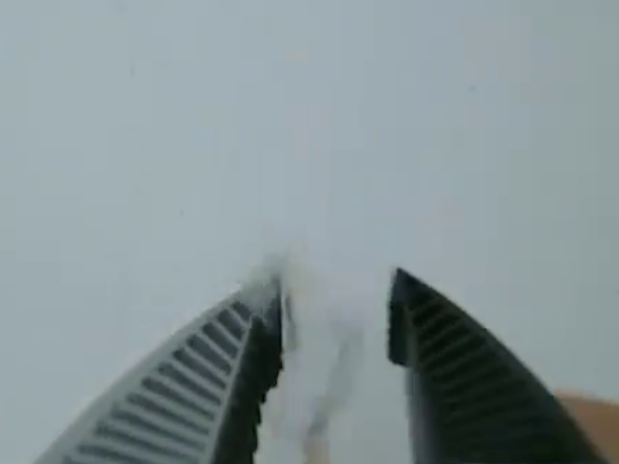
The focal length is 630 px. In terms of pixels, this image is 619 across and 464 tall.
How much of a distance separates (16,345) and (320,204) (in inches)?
6.26

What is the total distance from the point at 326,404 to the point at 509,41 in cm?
22.1

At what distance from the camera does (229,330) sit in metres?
0.11

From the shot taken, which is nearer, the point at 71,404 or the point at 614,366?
the point at 71,404

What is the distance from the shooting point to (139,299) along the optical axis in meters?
0.31

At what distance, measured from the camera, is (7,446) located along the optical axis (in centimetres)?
32.4

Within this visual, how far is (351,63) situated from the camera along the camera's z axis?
0.971ft

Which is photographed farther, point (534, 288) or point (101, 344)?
point (534, 288)

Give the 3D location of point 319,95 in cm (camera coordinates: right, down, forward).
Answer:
(0.5, -6.5, 29.8)

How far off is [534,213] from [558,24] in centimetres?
10.2

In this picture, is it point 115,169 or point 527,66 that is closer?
point 115,169

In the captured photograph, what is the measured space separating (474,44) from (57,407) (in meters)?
0.28

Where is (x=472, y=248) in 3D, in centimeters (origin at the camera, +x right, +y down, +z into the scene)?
(9.2, 0.9, 35.2)

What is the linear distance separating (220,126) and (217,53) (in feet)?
0.11

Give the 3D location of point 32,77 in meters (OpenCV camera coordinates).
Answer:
(-0.115, -0.064, 0.264)

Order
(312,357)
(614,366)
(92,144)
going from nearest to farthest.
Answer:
(92,144) → (312,357) → (614,366)

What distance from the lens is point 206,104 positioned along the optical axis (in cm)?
28.5

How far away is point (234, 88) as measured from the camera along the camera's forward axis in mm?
286

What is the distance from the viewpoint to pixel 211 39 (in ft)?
0.90

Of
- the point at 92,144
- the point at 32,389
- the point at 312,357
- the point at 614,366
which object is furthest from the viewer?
the point at 614,366

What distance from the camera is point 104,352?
318 mm

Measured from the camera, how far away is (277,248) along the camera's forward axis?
0.32m

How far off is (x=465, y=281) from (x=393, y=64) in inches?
5.23
